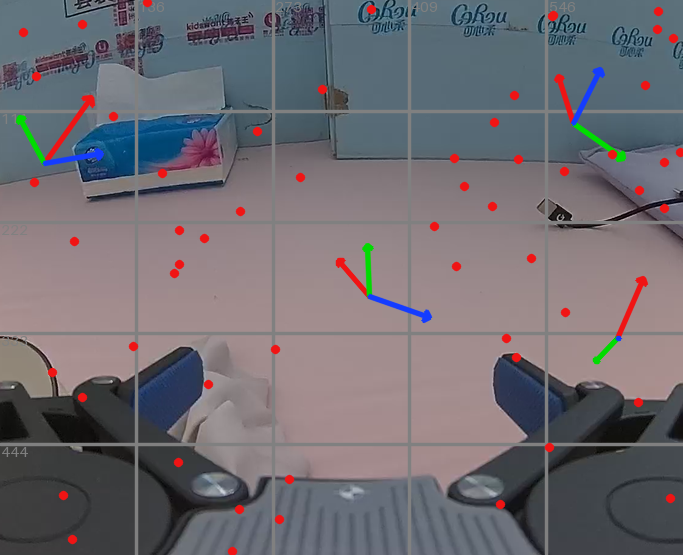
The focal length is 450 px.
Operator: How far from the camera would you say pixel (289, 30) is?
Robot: 434 mm
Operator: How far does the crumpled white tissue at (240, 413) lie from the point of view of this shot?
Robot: 209 mm
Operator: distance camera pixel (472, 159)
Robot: 453 mm
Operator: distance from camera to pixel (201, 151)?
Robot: 399 mm
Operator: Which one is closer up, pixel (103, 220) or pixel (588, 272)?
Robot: pixel (588, 272)
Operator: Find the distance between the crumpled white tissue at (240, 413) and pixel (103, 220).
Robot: 274 mm
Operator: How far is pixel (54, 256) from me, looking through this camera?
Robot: 337 mm
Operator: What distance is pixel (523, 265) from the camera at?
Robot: 302 mm
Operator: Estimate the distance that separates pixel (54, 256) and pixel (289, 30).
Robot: 331 mm
